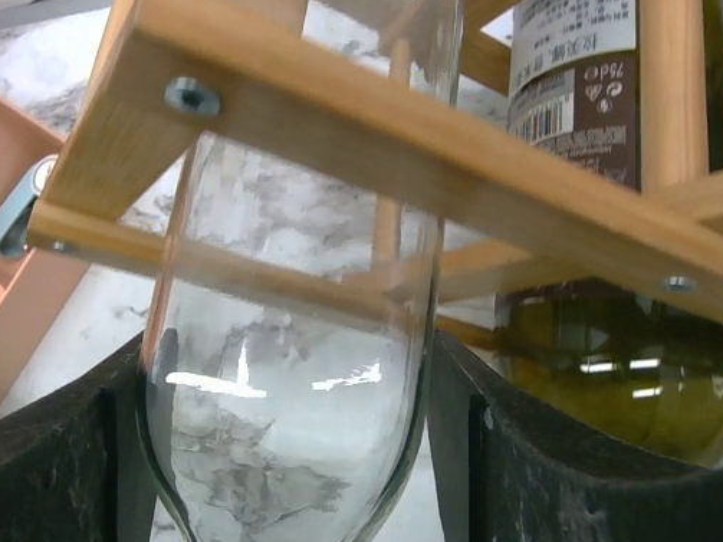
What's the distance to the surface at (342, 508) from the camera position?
116 millimetres
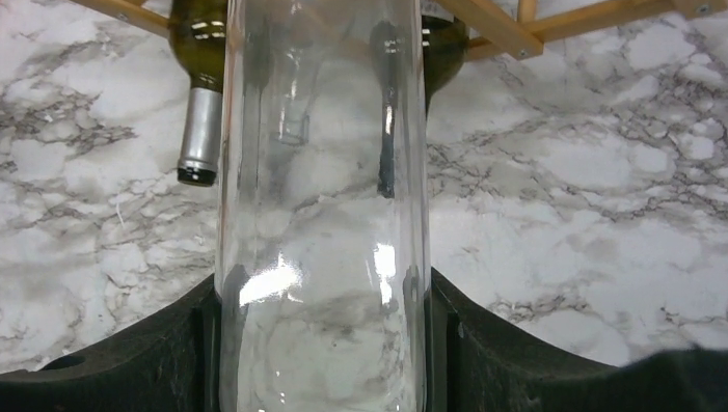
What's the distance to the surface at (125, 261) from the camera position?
404 millimetres
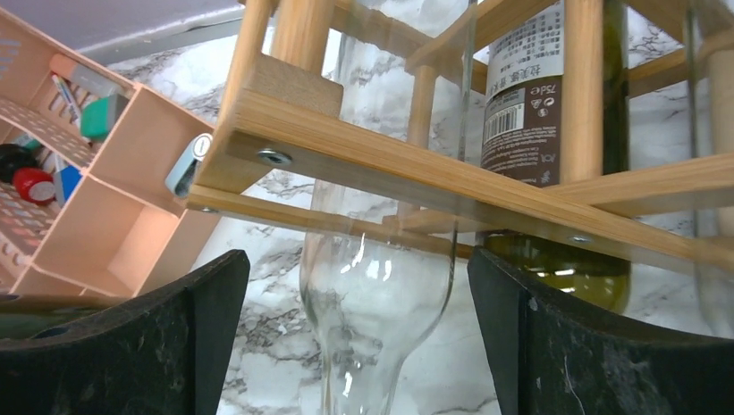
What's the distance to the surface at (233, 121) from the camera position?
75 millimetres
